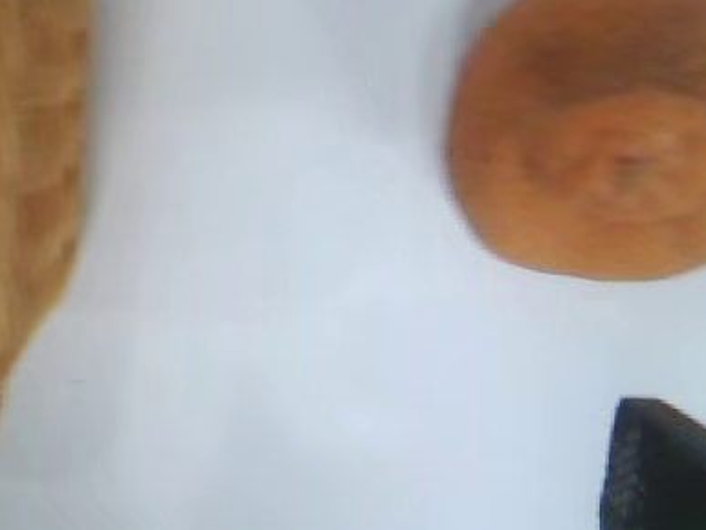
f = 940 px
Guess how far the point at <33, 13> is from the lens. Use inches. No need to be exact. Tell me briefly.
Looks like 8 inches.
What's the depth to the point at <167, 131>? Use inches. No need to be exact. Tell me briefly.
Maybe 12 inches.
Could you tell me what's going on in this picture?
A blurry close-up looks down on a mostly bare white surface. A rounded orange-brown object sits at the upper right, and a tan item with a woven-looking texture runs along the left edge. A dark piece, probably part of the gripper, pokes in at the lower right.
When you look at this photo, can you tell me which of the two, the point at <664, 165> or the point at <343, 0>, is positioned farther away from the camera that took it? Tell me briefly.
The point at <343, 0> lies farther out.
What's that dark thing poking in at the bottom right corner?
Probably part of the gripper
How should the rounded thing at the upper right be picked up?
Gently, gripping it around its sides
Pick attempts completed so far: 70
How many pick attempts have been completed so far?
70 pick attempts
